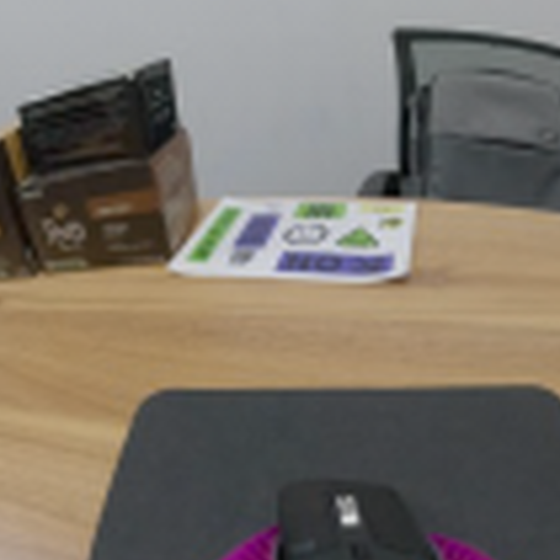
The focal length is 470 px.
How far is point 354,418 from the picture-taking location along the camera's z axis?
0.246 meters

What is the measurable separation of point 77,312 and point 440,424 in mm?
301

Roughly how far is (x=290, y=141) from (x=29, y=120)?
1319mm

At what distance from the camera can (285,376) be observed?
0.930 ft

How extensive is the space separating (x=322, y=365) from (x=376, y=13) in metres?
1.381

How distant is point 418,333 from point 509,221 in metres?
0.200

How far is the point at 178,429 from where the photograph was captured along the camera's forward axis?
256mm

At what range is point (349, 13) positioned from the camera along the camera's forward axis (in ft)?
4.300

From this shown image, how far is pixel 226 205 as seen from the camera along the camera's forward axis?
494mm

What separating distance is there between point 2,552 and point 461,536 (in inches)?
9.95

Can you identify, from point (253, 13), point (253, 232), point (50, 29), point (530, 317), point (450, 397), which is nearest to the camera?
point (450, 397)

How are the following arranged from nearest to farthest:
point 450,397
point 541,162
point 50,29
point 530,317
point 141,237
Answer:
point 450,397 → point 530,317 → point 141,237 → point 541,162 → point 50,29

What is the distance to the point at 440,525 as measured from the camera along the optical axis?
18.6 cm

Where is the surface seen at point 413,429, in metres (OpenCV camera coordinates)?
(0.071, 0.080, 0.235)

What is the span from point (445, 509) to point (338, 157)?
4.968 feet

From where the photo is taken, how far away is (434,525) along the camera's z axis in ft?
0.614

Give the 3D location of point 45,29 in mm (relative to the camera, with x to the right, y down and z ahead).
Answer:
(-993, -1051, 1476)

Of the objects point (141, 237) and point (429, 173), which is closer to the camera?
point (141, 237)

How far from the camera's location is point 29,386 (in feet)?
1.002

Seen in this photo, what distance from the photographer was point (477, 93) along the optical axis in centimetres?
72.7

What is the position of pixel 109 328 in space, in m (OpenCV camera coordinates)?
(-0.135, 0.032, 0.349)

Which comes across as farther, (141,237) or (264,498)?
(141,237)

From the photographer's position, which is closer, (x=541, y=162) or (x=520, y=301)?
(x=520, y=301)
